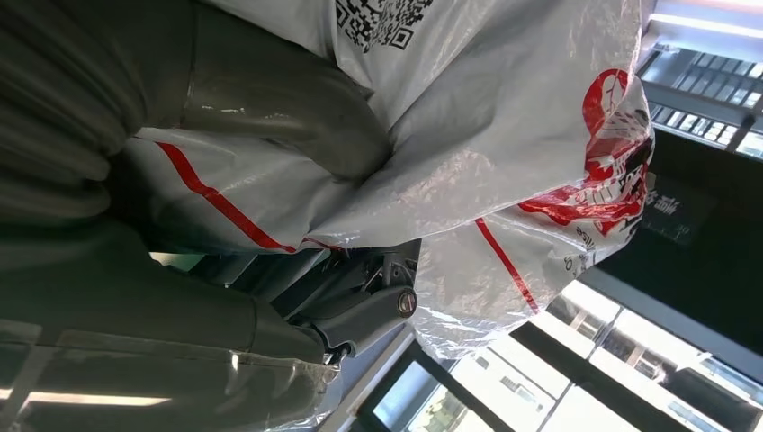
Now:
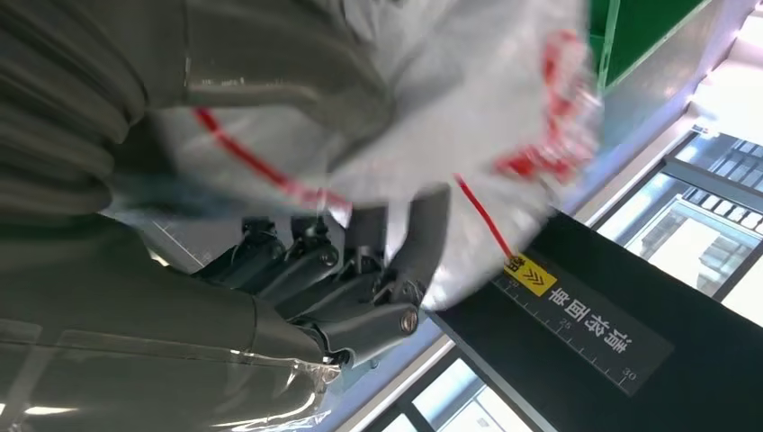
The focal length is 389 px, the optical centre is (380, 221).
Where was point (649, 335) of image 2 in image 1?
[694, 195]
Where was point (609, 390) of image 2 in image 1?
[667, 245]
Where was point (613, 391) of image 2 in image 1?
[671, 246]
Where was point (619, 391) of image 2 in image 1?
[676, 245]
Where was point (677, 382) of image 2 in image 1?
[725, 227]
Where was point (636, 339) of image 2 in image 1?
[683, 200]
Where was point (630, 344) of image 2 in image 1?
[679, 205]
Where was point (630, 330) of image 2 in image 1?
[677, 194]
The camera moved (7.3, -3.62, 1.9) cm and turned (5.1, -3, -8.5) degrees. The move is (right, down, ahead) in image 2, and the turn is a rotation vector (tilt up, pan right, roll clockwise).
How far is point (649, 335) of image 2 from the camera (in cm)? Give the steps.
Same point in image 1: (694, 195)
Lens distortion: small
With the camera's turn undone = (694, 195) rotated by (-5.1, 3, 8.5) degrees = (728, 280)
Shift in x = 728 - 649 = 79 px
Pixels from centre = 728 - 380 = 348 px
Depth = (focal length × move right - pixels from centre × move ahead) / shift = (389 × 7.3 - 348 × 1.9) / 79 = (2839.7 - 661.2) / 79 = 2178.5 / 79 = 27.6 cm
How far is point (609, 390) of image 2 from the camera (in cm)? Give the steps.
Same point in image 1: (667, 245)
Lens distortion: small
With the camera's turn undone = (667, 245) rotated by (-5.1, 3, 8.5) degrees = (694, 328)
Shift in x = 694 - 609 = 85 px
Pixels from centre = 694 - 380 = 314 px
Depth = (focal length × move right - pixels from centre × move ahead) / shift = (389 × 7.3 - 314 × 1.9) / 85 = (2839.7 - 596.6) / 85 = 2243.1 / 85 = 26.4 cm
